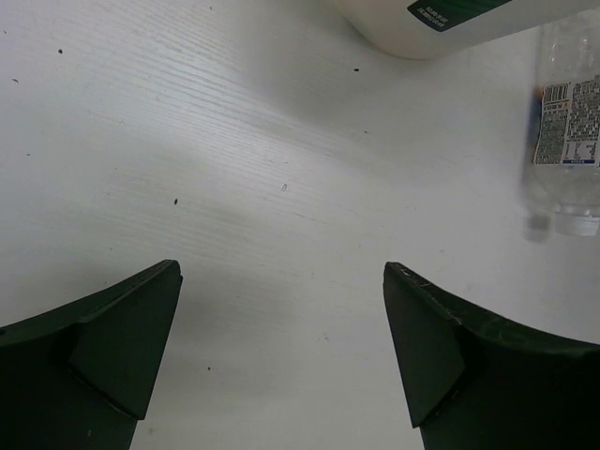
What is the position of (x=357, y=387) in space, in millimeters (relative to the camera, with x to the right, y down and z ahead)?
(54, 133, 306)

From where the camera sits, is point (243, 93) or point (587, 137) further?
point (587, 137)

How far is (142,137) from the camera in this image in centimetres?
22.4

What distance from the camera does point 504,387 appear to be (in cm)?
6.3

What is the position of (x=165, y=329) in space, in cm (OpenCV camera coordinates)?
(-4.7, 3.8, 13.7)

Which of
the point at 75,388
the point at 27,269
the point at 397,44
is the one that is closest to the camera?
the point at 75,388

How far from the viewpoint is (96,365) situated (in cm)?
9.0

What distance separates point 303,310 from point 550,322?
27.8 centimetres

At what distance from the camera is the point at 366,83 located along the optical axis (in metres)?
0.268

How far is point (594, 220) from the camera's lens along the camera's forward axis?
0.304m

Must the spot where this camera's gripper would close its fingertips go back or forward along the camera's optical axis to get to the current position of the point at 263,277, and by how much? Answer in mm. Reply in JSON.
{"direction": "forward", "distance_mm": 114}

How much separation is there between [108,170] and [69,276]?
0.069m

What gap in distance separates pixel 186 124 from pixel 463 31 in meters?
0.173

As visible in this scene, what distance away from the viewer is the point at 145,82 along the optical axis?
22.0 centimetres

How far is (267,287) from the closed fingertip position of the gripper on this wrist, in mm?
120

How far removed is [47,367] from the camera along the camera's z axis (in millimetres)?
73

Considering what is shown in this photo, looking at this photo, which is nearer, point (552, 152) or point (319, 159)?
point (319, 159)

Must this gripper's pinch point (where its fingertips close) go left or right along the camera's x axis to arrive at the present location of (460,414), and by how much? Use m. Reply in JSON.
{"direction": "right", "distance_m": 0.042}

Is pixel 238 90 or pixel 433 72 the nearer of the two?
pixel 238 90

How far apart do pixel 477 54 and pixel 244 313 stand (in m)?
0.276

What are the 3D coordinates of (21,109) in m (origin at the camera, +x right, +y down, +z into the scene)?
(-0.151, -0.066, 0.202)

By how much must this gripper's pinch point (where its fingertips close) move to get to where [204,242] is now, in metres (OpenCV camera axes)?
(-0.053, -0.008, 0.097)

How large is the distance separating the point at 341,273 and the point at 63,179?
196 millimetres

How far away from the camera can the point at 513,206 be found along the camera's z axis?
334 mm

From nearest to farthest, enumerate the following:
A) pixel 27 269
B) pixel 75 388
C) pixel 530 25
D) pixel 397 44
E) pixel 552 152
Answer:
1. pixel 75 388
2. pixel 530 25
3. pixel 27 269
4. pixel 397 44
5. pixel 552 152

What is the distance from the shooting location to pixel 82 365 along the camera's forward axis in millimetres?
84

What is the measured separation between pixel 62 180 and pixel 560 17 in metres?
0.280
